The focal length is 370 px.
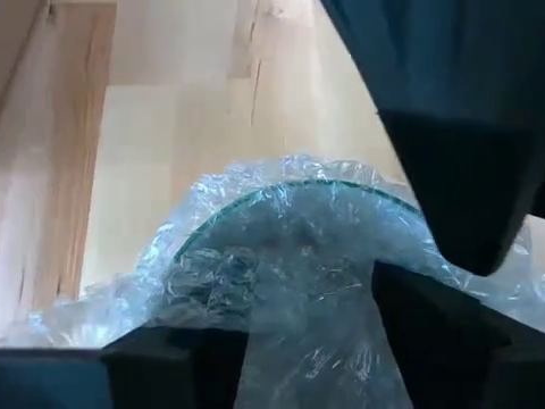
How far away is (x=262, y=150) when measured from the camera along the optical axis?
0.724 feet

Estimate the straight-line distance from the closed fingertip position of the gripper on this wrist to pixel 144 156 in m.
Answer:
0.15

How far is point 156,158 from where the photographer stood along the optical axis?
0.22m

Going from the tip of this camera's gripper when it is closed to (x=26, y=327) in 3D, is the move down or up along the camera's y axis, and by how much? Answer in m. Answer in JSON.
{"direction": "down", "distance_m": 0.041}

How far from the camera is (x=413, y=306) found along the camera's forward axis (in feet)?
0.27

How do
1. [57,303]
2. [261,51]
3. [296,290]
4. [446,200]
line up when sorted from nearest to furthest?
[446,200] → [296,290] → [57,303] → [261,51]

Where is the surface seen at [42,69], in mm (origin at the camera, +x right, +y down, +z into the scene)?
(-146, -86, 236)

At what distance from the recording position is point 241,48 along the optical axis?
24.8 centimetres

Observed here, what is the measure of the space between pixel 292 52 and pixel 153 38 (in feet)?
0.31

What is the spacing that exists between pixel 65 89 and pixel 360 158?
189 millimetres

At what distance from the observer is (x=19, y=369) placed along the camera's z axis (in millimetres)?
35

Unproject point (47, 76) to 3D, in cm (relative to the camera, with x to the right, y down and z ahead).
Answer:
(-14.3, -8.1, 23.5)

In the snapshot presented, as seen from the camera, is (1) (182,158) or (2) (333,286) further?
(1) (182,158)

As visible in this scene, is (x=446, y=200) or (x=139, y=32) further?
(x=139, y=32)

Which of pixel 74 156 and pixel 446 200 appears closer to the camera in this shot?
pixel 446 200

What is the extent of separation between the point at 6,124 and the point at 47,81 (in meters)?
0.04

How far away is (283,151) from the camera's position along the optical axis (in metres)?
0.22

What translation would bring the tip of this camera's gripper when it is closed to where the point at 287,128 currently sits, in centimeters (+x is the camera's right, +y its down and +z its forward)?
(-0.3, -6.6, 11.7)

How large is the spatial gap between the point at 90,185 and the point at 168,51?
10.3cm

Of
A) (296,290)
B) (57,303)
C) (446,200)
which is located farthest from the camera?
(57,303)

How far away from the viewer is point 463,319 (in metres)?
0.07

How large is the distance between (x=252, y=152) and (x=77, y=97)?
0.12 m

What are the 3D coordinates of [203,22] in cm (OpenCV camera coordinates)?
(-4.7, -12.6, 25.5)

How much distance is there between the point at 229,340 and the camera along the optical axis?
0.08m

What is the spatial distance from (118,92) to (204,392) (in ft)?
0.71

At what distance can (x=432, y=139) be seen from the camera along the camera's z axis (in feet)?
0.21

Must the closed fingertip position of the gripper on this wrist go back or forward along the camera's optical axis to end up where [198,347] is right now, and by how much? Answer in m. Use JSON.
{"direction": "back", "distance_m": 0.051}
